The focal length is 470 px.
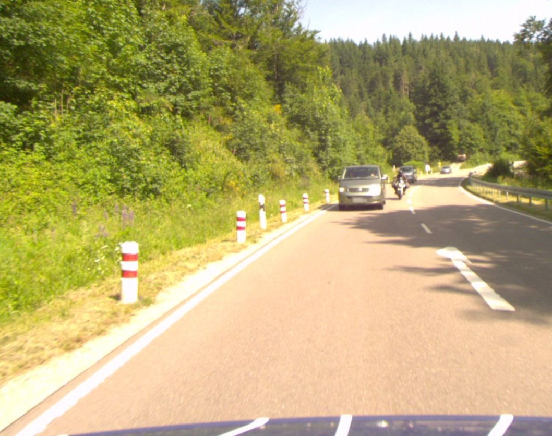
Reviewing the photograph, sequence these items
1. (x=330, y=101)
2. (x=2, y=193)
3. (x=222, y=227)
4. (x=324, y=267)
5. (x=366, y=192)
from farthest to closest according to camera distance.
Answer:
(x=330, y=101)
(x=366, y=192)
(x=222, y=227)
(x=2, y=193)
(x=324, y=267)

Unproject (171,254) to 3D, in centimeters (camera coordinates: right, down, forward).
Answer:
(-232, 83, 1176)

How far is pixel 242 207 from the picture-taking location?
17.3m

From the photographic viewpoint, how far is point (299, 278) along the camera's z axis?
7833 mm

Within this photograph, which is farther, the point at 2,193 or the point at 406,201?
the point at 406,201

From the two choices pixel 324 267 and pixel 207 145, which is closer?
pixel 324 267

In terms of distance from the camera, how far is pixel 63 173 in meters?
14.7

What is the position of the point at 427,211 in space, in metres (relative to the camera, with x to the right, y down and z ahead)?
(6.27, -0.26, 18.71)

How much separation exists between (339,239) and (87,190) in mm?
6719

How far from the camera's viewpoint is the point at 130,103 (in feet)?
72.4

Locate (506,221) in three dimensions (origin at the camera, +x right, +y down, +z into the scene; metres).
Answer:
(7.44, 0.14, 14.31)

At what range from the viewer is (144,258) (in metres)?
10.00

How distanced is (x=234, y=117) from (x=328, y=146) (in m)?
10.1

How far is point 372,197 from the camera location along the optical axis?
2006 cm

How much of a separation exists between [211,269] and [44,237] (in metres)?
2.83

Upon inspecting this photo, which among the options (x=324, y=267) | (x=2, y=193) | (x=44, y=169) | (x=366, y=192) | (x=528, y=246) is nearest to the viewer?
(x=324, y=267)

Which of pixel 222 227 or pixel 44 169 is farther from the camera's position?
pixel 222 227

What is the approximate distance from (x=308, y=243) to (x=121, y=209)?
446cm

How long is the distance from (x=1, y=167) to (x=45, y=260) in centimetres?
592

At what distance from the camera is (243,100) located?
97.8 ft

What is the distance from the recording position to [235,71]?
103 feet

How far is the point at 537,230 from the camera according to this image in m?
12.2

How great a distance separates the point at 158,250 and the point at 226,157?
1432cm
